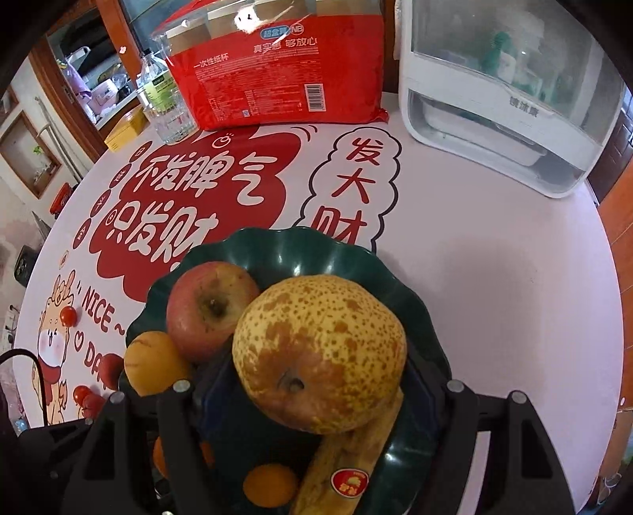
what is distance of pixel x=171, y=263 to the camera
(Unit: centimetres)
20.7cm
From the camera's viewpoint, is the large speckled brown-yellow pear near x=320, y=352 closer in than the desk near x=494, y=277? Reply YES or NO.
YES
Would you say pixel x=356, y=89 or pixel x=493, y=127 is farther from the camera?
pixel x=356, y=89
